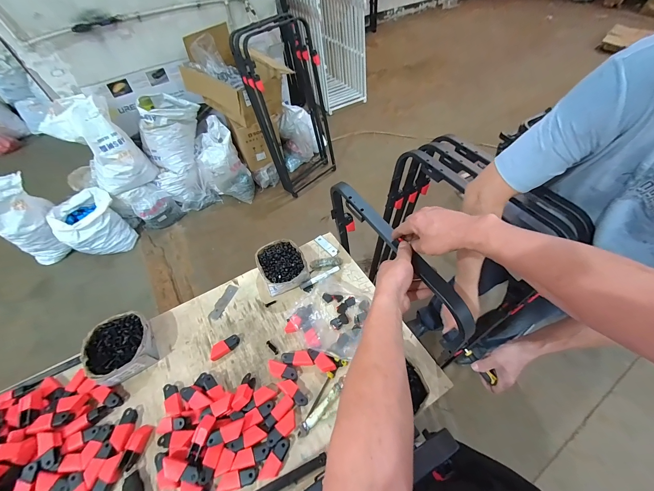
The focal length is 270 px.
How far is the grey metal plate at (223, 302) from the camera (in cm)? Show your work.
Endpoints: (234, 284), (211, 319)
Physical size: about 13.3 cm
Apparent size = sqrt((234 - 211)^2 + (319 - 284)^2) = 42 px
Distance from the camera = focal length * physical size / apparent size = 270 * 13.3 / 42 = 85.5 cm
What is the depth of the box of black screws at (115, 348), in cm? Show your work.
Endpoints: (82, 367), (151, 328)
Physical size: about 21.3 cm
Apparent size = sqrt((151 - 82)^2 + (367 - 328)^2) = 79 px
Distance from the camera = focal length * physical size / apparent size = 270 * 21.3 / 79 = 72.8 cm
